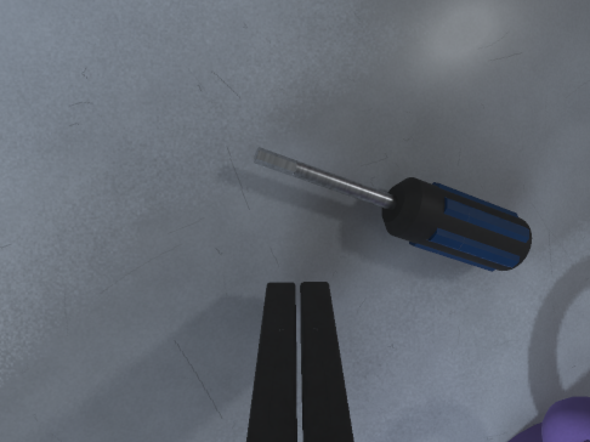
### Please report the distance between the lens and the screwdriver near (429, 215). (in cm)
9.9 centimetres

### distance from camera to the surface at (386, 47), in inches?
4.3 inches

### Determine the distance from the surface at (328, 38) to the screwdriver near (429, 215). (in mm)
54 millimetres

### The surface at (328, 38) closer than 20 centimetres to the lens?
yes

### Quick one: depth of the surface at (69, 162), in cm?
9.1 centimetres

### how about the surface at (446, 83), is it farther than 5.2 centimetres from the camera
yes

